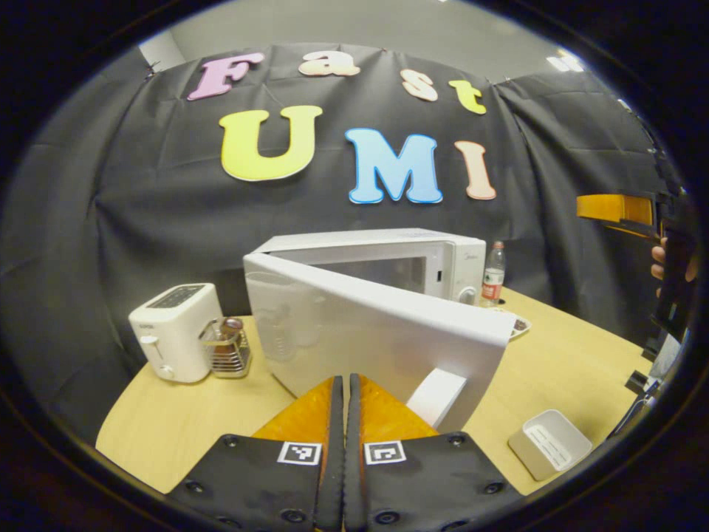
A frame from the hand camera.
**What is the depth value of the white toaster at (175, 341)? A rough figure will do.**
33cm, roughly.

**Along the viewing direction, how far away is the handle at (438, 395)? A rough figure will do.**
That's 10cm.

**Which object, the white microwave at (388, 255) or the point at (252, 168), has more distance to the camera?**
The point at (252, 168) sits farther back.

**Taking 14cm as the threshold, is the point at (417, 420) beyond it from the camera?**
nope

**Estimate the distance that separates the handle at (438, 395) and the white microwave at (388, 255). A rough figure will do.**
32cm

